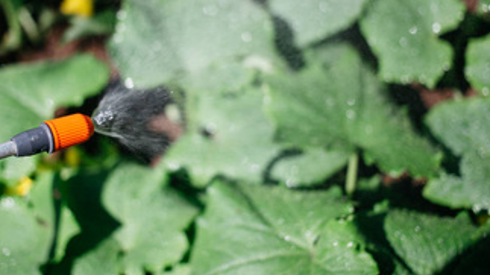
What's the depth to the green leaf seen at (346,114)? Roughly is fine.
I'd estimate 32 in.
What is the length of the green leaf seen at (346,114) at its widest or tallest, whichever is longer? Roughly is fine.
8 in.
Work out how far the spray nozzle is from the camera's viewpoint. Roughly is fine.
Estimated at 23 in.
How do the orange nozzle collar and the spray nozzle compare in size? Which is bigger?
The spray nozzle is physically larger.
